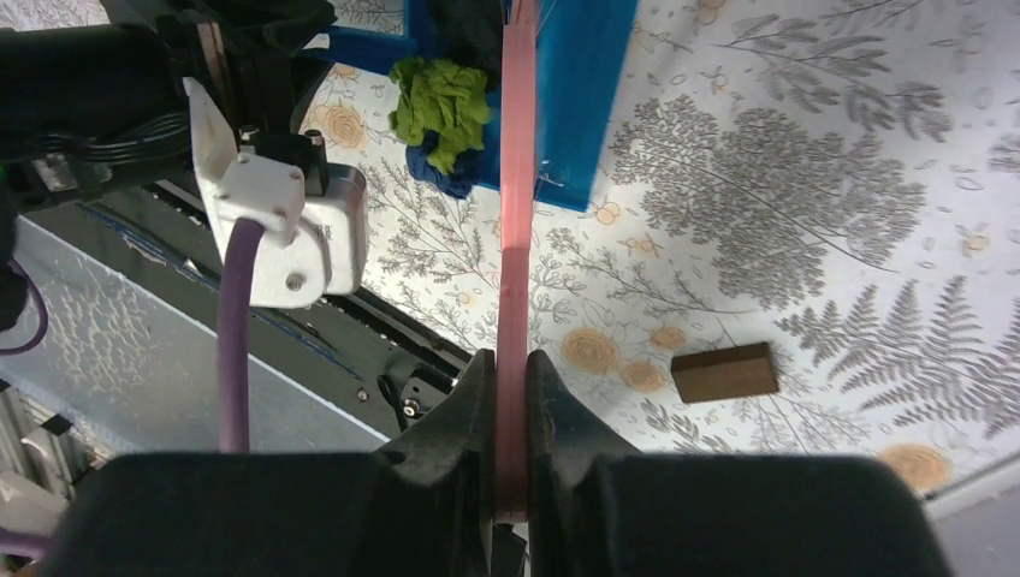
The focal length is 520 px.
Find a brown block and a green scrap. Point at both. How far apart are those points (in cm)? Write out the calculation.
Brown block: at (728, 373), depth ≈ 32.1 cm
Green scrap: at (440, 105), depth ≈ 25.6 cm
Gap in the image plane ≈ 22.1 cm
Depth gap = 32.1 - 25.6 = 6.5 cm
Distance = √(gap in the image plane² + depth gap²) = √(22.1² + 6.5²) = 23.0 cm
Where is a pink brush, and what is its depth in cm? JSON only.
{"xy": [522, 29], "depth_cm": 13.1}
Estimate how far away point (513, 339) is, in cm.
12.4
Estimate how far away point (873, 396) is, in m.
0.312
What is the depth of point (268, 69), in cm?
18.0
